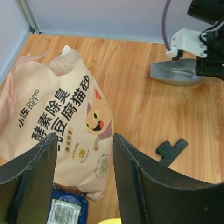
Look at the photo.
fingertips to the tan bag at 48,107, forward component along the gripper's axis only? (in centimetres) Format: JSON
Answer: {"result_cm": 13.8}
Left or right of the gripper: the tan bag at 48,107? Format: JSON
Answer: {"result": "left"}
